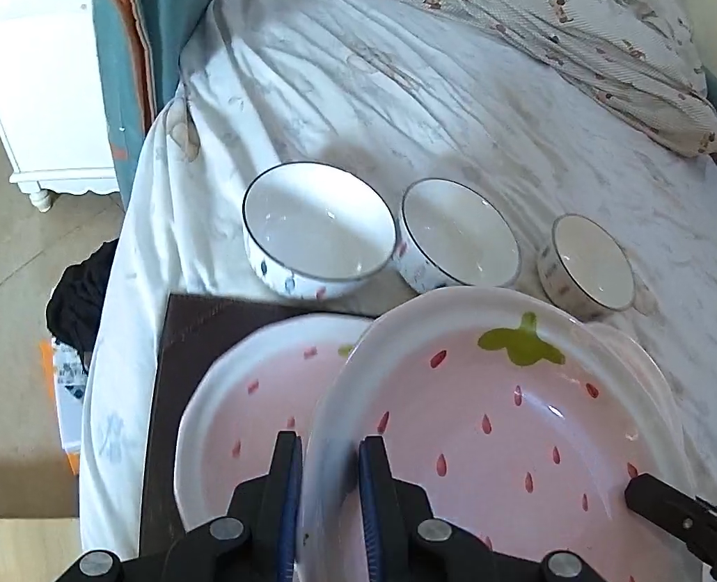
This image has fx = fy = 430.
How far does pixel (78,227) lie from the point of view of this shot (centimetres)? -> 80.8 cm.
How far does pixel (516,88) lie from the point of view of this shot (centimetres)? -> 66.0 cm.
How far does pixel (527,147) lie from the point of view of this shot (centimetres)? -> 54.4 cm.
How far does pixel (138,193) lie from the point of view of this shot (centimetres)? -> 33.4 cm.
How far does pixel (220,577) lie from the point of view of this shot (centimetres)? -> 6.1 cm.
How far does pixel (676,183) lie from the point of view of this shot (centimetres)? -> 70.2 cm.
